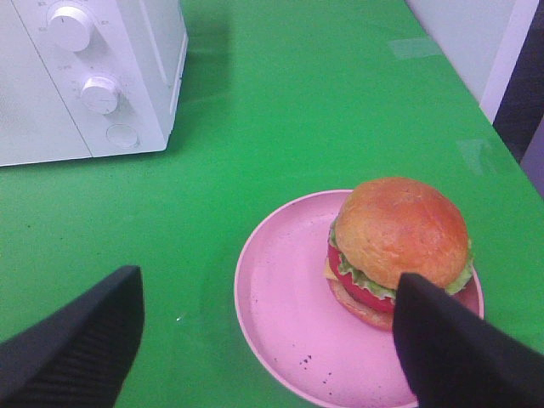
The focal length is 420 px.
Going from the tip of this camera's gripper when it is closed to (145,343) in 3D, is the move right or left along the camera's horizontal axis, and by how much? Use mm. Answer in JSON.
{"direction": "left", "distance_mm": 31}

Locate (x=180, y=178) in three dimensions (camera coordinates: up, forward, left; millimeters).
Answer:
(11, 514, 111)

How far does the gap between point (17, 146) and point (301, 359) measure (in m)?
0.406

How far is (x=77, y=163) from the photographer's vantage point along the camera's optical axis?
21.73 inches

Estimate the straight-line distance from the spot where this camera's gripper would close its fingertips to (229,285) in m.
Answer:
0.299

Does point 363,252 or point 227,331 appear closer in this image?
point 363,252

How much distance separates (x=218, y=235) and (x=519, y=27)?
420 millimetres

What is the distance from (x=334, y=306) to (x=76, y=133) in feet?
1.147

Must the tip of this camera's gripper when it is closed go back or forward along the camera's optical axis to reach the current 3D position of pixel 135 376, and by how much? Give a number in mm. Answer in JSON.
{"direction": "back", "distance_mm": 23}

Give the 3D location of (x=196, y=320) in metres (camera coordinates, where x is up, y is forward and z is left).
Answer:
(-0.121, 0.390, 0.069)

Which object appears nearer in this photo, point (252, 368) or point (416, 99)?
point (252, 368)

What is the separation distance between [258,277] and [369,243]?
12.8cm

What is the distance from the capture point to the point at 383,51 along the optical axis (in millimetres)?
652

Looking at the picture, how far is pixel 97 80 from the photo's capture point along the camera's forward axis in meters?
0.442

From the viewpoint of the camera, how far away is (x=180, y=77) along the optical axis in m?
0.620

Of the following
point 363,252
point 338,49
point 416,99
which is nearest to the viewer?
point 363,252

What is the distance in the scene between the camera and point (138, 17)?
0.457 m

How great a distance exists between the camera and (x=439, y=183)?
0.468 meters

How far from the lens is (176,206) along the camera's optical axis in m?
0.485

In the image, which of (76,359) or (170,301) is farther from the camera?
(170,301)

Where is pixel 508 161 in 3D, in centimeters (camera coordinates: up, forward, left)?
(2.9, 47.9, -26.4)

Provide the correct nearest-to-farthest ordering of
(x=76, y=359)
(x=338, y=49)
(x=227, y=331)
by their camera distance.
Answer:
(x=76, y=359)
(x=227, y=331)
(x=338, y=49)

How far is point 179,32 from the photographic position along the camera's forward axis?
0.656 m

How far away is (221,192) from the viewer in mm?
492

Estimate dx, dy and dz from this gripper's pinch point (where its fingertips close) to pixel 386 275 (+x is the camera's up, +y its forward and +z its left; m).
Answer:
(-0.032, 0.187, -0.082)

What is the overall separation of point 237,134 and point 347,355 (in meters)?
0.311

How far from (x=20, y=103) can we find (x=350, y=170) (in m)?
0.370
